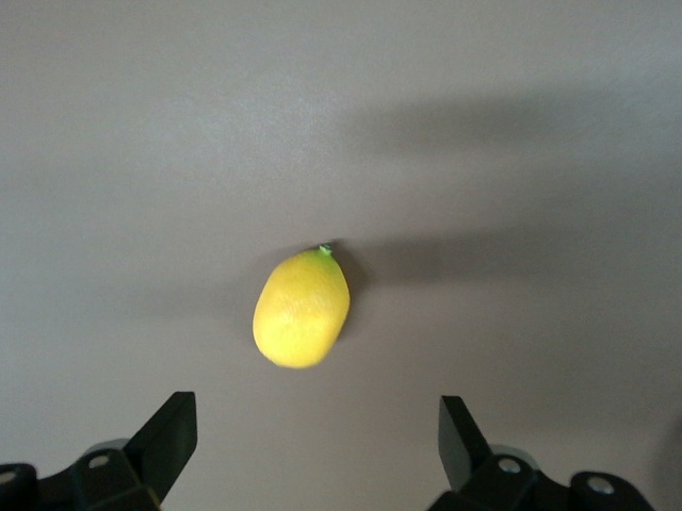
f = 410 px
### How far forward of the tool tip is the lemon, along the tool axis in cm? Leave out the unit.
11

### To center the gripper on the lemon, go left or right?
left

### To point my fingers straight at the lemon, up or down in my image?
up

